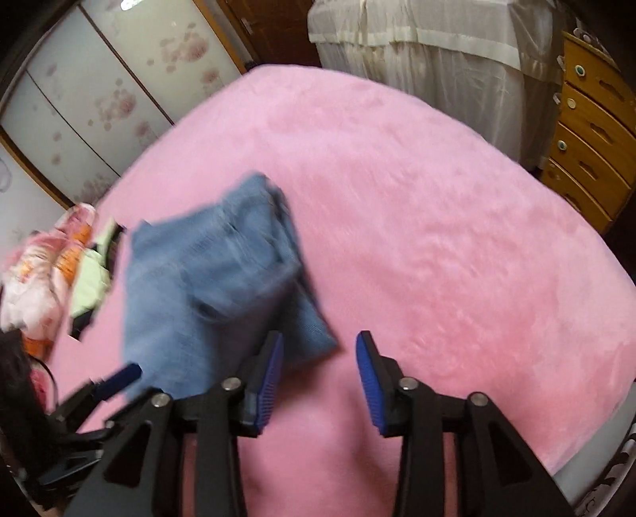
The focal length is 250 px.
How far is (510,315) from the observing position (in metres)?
0.148

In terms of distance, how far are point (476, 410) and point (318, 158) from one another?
322 millimetres

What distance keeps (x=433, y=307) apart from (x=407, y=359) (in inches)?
1.80

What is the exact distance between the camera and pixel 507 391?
0.128 meters

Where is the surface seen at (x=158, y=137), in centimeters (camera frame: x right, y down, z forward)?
(-130.2, -116.5, 144.2)

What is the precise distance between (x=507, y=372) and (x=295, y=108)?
1.803 feet

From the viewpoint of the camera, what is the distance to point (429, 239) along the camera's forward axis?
20.2cm

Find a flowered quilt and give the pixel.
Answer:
(36, 271)

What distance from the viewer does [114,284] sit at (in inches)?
16.80

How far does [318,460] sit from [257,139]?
503 mm

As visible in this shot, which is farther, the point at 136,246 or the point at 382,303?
the point at 136,246

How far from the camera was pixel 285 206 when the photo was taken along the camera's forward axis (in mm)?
279

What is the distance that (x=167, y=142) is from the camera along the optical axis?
0.838 metres

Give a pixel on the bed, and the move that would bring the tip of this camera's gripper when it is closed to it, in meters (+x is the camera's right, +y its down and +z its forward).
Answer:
(437, 223), offset (0.110, -0.088, 0.075)

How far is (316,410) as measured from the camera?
181 millimetres

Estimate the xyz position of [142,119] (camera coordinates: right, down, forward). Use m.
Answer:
(-1.386, -1.262, 1.254)

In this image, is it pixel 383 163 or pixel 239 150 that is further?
pixel 239 150

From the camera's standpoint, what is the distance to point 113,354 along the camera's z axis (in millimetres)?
328

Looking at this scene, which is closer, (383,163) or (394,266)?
(394,266)
